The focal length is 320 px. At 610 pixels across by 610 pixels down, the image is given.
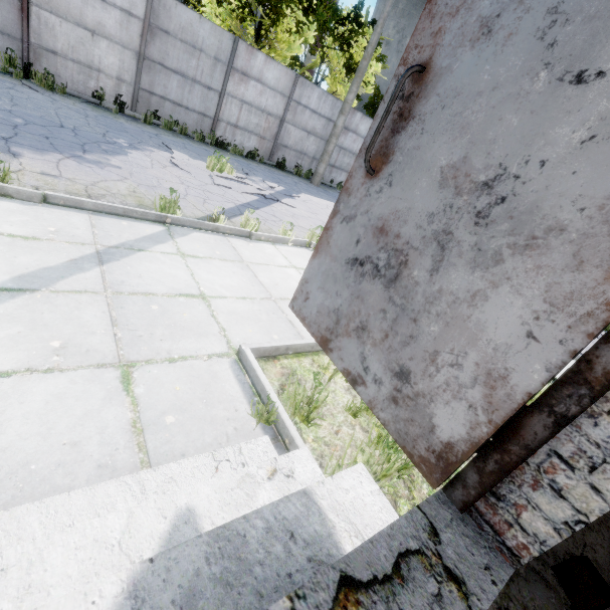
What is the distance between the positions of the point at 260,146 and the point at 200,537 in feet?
52.1

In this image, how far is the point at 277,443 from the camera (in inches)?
101

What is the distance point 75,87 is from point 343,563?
14443 mm

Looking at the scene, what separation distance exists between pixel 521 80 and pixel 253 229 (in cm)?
552

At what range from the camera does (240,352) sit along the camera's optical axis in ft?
10.4

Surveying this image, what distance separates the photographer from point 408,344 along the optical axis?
4.31 ft

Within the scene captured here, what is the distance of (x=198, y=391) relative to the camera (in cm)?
267

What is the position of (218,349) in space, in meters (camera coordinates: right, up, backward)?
(-0.86, -0.44, -3.20)

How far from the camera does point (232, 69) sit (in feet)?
40.6

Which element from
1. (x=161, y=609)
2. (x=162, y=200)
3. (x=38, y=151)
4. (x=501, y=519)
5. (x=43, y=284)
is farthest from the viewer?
(x=38, y=151)

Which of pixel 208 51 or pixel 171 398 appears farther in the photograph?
pixel 208 51

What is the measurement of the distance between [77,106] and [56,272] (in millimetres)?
9249

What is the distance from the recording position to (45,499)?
4.78ft

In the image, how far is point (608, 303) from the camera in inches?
33.6

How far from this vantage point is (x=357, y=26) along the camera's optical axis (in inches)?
734

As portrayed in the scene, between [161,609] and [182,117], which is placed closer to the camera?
[161,609]

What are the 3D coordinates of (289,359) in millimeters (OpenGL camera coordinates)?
(-167, -595, -3523)

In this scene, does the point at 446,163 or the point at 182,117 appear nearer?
the point at 446,163

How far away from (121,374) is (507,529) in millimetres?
2570

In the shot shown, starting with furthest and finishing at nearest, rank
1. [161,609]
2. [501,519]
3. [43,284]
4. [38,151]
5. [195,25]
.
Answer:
[195,25], [38,151], [43,284], [501,519], [161,609]

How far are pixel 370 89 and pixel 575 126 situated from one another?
2630 cm

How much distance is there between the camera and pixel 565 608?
103cm

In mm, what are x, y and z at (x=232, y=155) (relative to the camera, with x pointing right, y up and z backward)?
(-2940, 6074, -13080)
